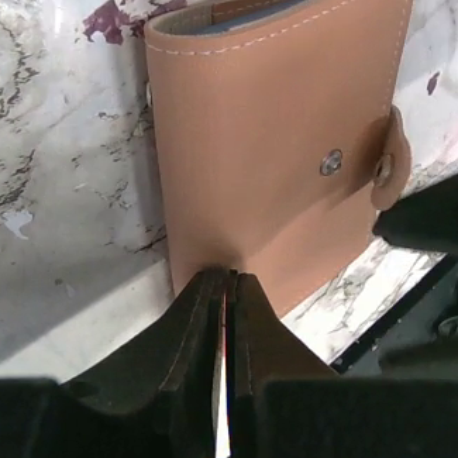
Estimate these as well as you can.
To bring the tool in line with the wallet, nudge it right.
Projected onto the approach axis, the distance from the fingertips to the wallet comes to 2.1 centimeters.
